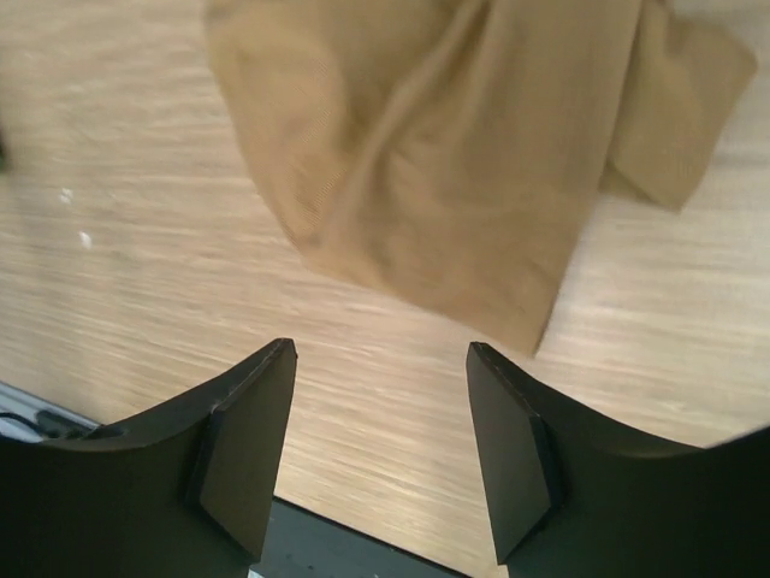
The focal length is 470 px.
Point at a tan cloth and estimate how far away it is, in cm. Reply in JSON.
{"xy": [431, 143], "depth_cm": 24.6}
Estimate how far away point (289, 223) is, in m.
0.311
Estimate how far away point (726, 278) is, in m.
0.206
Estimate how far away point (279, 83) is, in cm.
28.2
